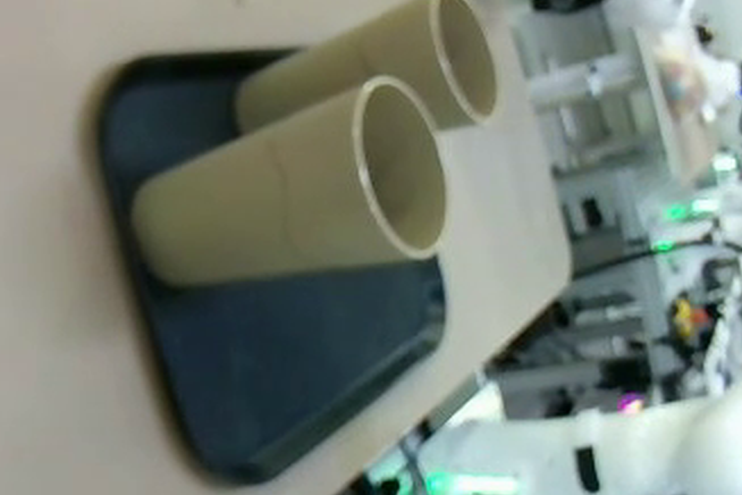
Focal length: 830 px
Operator: How long is the cup at (339, 187) please?
Robot: 166 millimeters.
Operator: depth from camera for the black tray
Robot: 520 millimeters.
Operator: Is the cup at (339, 187) small enough across to fit a 52 millimeters opening? Yes or no?
Robot: No.
Operator: From the camera, how far is the cup at (339, 187)?
Robot: 353 millimeters.
